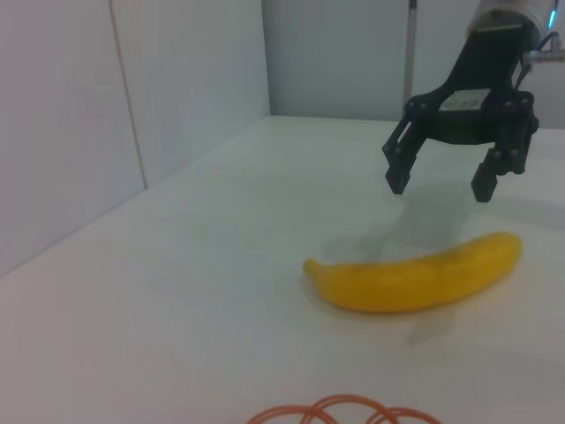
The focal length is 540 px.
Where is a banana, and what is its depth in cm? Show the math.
Position in the image: (416, 278)
Opposite edges: (317, 291), (516, 263)
Size in pixels = sqrt((516 - 317)^2 + (291 - 263)^2) = 201 px
True size ≈ 15.9 cm
Distance = focal length * true size / size in pixels = 540 * 15.9 / 201 = 42.7 cm
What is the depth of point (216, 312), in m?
0.416
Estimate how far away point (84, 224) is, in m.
0.566
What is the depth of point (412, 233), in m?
0.508
